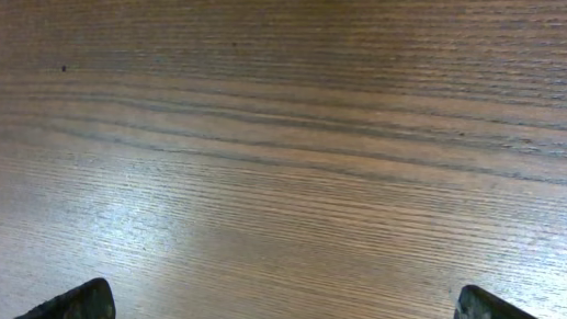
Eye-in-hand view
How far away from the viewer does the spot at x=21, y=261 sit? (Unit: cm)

About 26 cm

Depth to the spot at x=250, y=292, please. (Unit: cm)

About 20 cm

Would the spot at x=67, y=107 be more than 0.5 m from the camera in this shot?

Nope

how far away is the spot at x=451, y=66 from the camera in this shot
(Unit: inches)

About 5 in

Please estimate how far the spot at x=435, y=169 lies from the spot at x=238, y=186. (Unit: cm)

About 9 cm

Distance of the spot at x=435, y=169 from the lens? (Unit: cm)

About 15 cm

